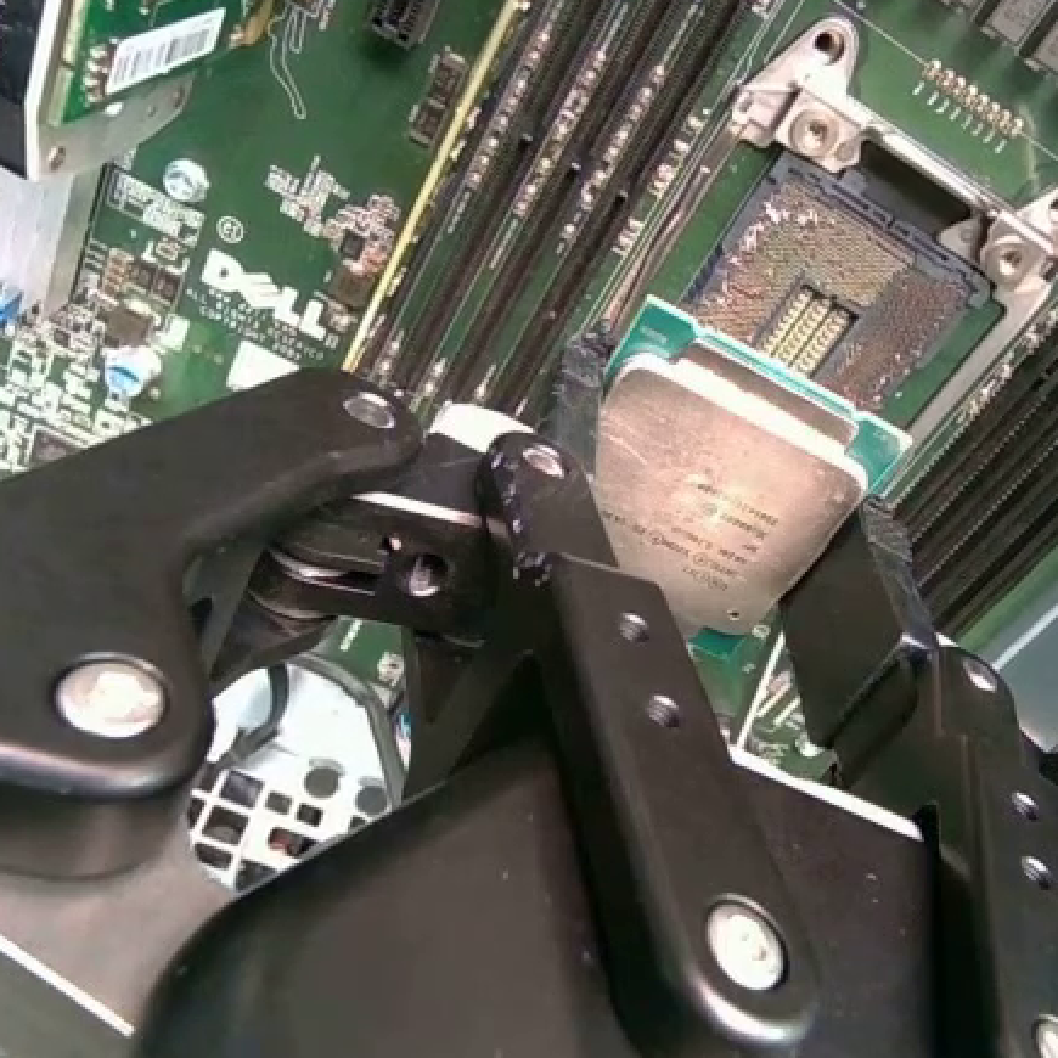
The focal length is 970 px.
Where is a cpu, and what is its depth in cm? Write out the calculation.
Location: (728, 516)
Edges: (599, 418), (824, 549)
Apparent span = sqrt((824 - 599)**2 + (549 - 418)**2) = 260 px
True span ~ 4.0 cm
Distance from the camera = focal length * true span / apparent span = 970 * 4.0 / 260 = 14.9 cm
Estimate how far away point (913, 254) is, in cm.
18.9
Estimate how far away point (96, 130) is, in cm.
13.0
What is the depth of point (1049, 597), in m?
0.235
